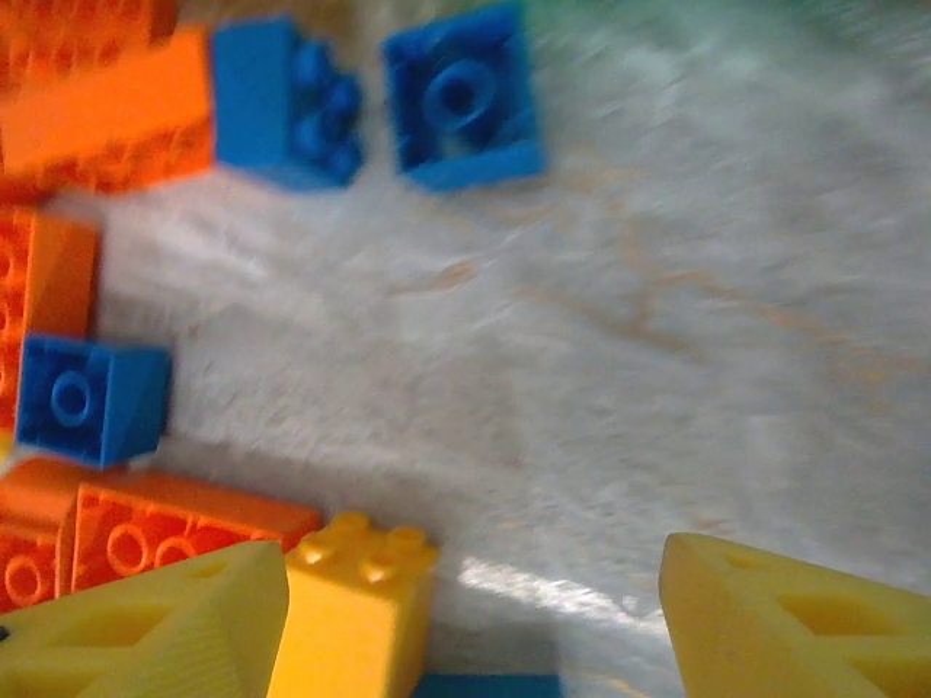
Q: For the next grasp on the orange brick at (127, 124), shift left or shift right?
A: Left.
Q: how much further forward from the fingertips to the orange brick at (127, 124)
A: Roughly 7.7 cm.
